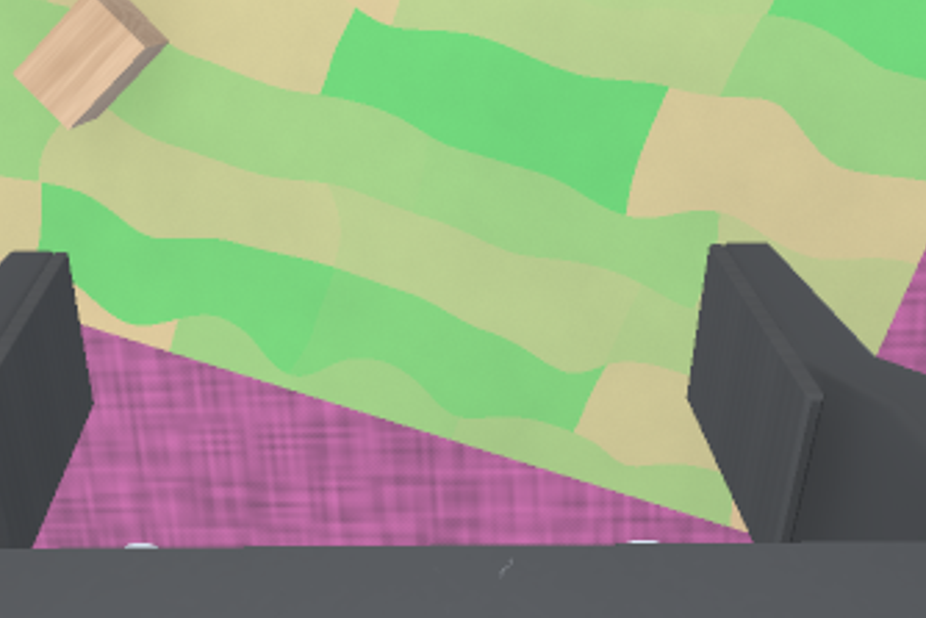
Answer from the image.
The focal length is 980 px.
Would moving the gripper 20 cm in its pointing direction leave it still before the block?
Answer: Nope
Would moving the gripper 12 cm in its pointing direction leave it still before the spot at (292,178)?
Answer: Yep
Would moving the gripper 40 cm in its pointing direction leave it still before the spot at (164,228)?
Answer: Nope
Which side of the fingers is the block on, and how far over in centimetres?
Answer: Left 7.9 cm
Left or right: which way must the jaws travel to line up with the spot at (164,228)?
Answer: Left
